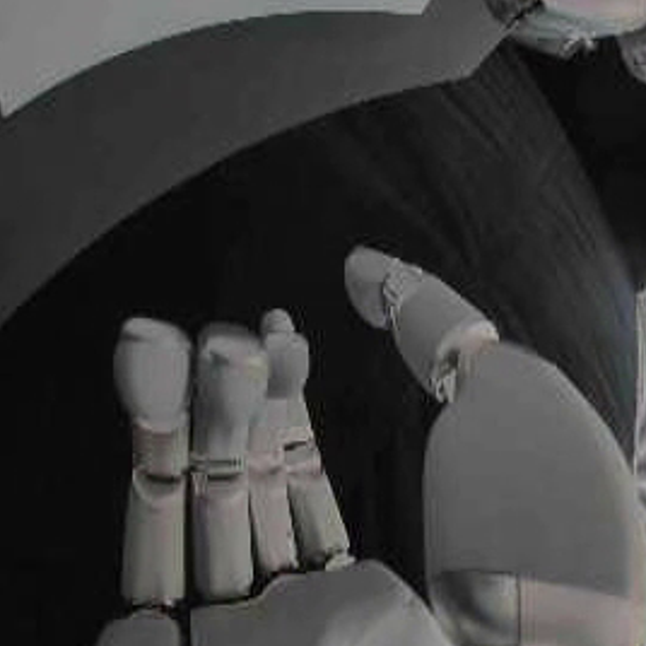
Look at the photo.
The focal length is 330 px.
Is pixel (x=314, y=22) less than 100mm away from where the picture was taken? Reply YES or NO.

NO.

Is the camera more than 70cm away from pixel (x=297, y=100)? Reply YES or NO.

NO.

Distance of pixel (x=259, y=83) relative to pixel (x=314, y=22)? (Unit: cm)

Around 6.3cm.

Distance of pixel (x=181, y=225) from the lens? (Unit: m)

Looks like 0.307m.

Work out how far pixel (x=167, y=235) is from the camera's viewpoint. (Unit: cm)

That's 29.6cm.

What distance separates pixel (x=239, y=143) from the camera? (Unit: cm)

Pixel (x=239, y=143) sits about 31.9cm away.

